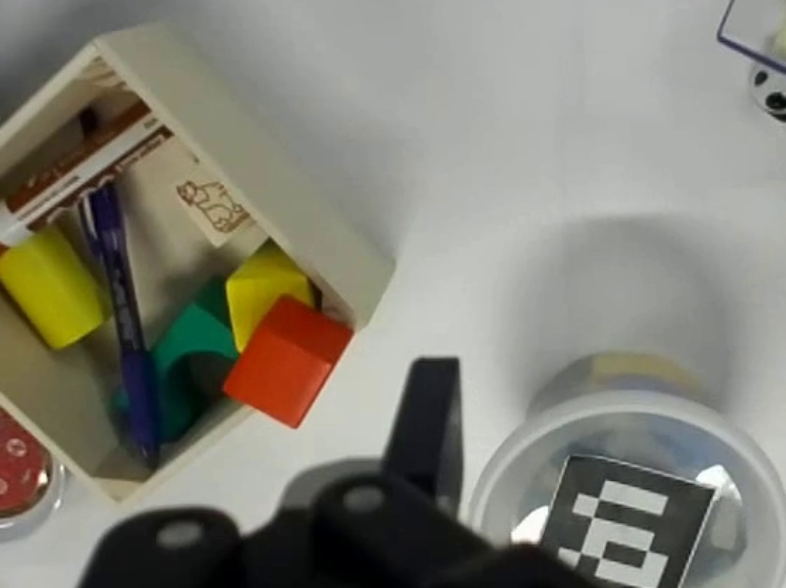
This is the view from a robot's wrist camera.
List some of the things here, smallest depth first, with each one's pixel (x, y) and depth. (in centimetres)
- red block: [292, 353], 35.2 cm
- yellow block: [268, 275], 37.6 cm
- small brown animal figurine: [211, 199], 39.4 cm
- green block: [202, 328], 41.1 cm
- blue pen: [106, 234], 41.1 cm

